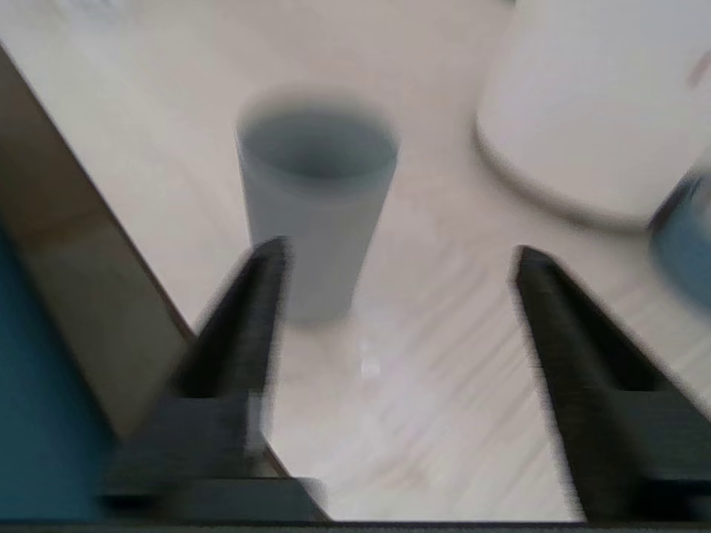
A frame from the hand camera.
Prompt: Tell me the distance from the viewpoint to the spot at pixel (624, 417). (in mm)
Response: 74

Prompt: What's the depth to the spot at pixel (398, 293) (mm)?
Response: 317

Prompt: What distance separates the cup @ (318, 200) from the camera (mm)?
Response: 205

